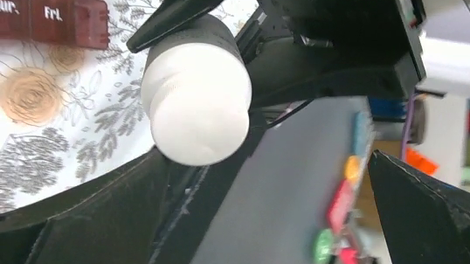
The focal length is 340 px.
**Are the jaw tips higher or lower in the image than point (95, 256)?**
In the image, the jaw tips appear higher than point (95, 256).

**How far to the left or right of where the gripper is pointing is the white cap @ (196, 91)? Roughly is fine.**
For the white cap @ (196, 91): 1 in left.

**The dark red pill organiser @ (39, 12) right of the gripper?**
No.

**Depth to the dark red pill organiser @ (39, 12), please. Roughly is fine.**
About 9 in from the camera.

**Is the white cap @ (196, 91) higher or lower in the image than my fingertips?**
In the image, the white cap @ (196, 91) appears higher than the fingertips.

